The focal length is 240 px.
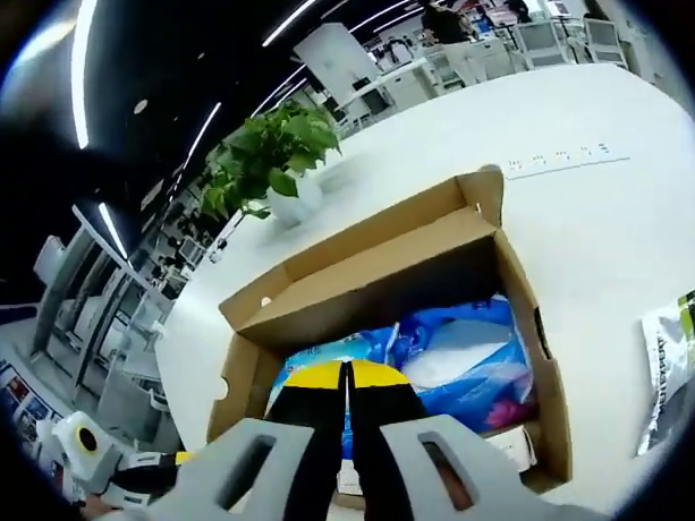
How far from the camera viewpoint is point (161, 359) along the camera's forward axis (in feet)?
2.49

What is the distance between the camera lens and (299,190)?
56.0 centimetres

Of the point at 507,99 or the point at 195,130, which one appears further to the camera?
the point at 195,130

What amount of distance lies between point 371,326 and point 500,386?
129mm

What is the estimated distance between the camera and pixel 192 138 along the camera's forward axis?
4.08 meters

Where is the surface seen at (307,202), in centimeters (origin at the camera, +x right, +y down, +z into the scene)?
(-9.9, -14.6, 58.0)

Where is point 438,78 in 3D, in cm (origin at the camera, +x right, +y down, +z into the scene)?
(104.7, -208.1, 200.5)

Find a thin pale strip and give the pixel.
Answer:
[554,161]

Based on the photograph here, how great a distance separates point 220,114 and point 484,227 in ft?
19.75

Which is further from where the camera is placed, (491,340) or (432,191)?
(432,191)

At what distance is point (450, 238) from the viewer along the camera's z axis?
17.1 cm

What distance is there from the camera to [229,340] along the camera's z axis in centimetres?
45.5

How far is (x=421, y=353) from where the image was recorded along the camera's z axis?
0.15 m

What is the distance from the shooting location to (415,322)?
166mm

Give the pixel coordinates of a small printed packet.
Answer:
[671,368]

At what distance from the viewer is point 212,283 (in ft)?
2.71

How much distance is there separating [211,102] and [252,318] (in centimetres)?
541.8

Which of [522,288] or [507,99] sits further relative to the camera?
[507,99]

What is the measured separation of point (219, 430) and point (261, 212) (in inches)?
23.70
